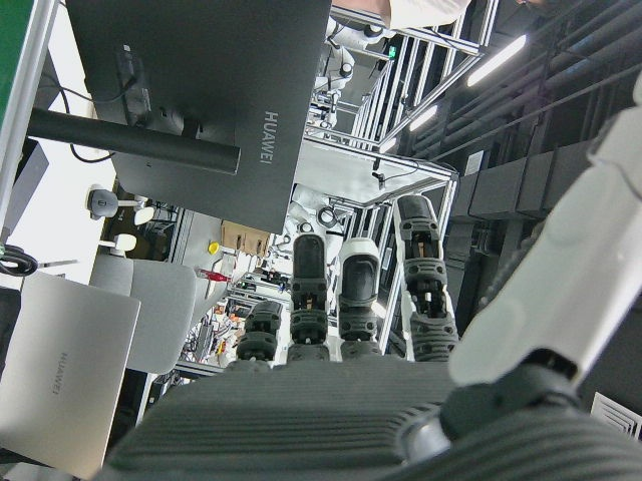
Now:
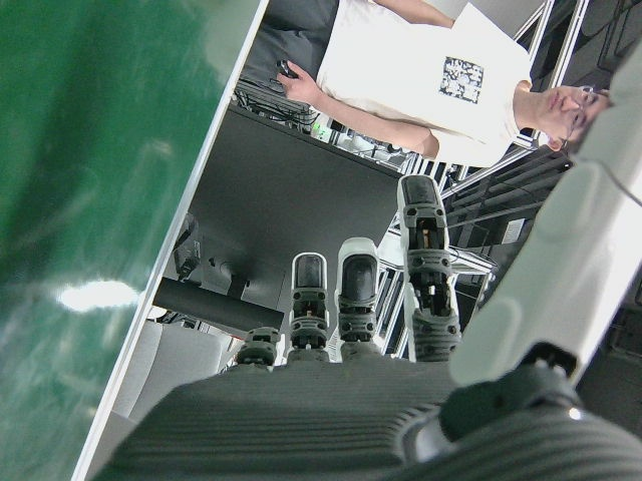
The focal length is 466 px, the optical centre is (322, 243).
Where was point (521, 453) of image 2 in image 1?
on the gripper
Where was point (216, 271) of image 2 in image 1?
[168, 121]
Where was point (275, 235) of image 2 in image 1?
[219, 60]
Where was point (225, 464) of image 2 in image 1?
on the gripper
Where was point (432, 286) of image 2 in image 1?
moved
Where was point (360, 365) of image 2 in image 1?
on the gripper
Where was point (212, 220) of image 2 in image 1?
[155, 55]
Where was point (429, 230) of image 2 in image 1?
moved
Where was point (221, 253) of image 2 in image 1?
[170, 96]
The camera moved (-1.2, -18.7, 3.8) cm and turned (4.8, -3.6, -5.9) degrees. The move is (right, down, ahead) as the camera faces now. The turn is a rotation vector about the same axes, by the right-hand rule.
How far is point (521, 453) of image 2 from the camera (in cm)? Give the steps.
Same point in image 1: it moves with the camera, so can't triangulate
Estimated depth ≈ 5.8 cm
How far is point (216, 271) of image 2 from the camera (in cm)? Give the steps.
Same point in image 1: (168, 121)
Lens distortion: small
With the camera's turn undone = (168, 121) rotated by (-4.8, 3.6, 5.9) degrees = (213, 151)
Disparity in y = 151 − 271 = -120 px
Pixels from centre = 151 − 243 = -92 px
Depth = (focal length × move down − pixels from centre × move ahead) / disparity = (466 × (-18.7) − (-92) × 3.8) / (-120) = (-8714.2 − (-349.6)) / (-120) = -8364.6 / (-120) = 69.7 cm
